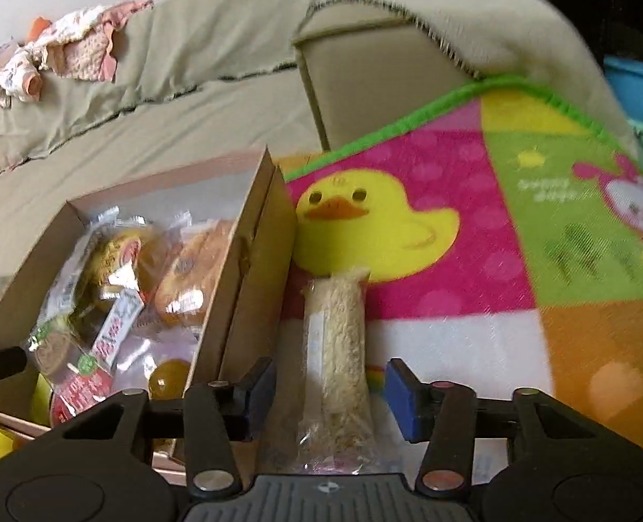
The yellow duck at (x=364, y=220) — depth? 27.2 centimetres
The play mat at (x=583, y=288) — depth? 18.4 centimetres
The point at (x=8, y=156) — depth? 109.1 centimetres
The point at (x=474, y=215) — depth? 24.9 centimetres
